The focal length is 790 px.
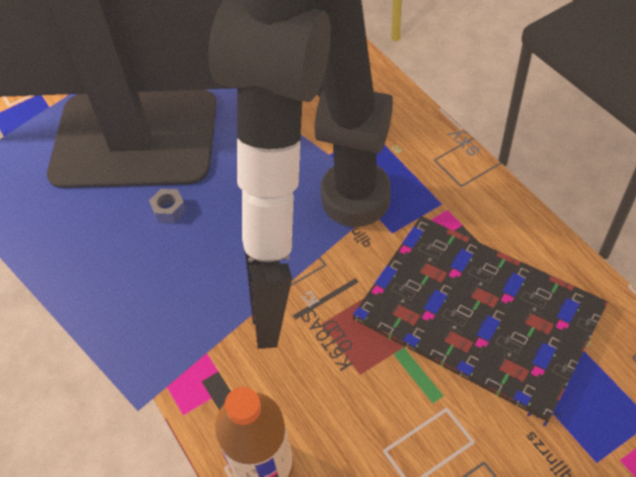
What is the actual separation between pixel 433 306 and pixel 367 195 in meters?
0.161

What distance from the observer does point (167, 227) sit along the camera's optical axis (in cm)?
100.1

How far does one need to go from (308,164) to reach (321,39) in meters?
0.469

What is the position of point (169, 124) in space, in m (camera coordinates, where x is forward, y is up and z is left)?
(1.088, 0.157, 0.205)

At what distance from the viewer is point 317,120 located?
2.829 ft

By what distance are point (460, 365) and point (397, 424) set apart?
9.5 centimetres

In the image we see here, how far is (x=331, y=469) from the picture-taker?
0.813m

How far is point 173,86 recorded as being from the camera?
100.2 cm

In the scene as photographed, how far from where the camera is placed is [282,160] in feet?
2.005

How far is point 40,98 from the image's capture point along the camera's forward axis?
1146mm

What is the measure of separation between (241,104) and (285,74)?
0.052 meters

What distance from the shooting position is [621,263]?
200.2 centimetres

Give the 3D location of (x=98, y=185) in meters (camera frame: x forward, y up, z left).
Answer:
(1.038, 0.070, 0.289)

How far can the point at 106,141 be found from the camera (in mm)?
1049

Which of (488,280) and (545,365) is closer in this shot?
(545,365)

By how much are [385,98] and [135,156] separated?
1.247 feet

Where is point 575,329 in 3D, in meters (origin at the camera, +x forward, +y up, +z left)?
(0.878, -0.100, -0.285)

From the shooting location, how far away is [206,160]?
1048 millimetres

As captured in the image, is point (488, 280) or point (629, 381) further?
point (488, 280)

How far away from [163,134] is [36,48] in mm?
202
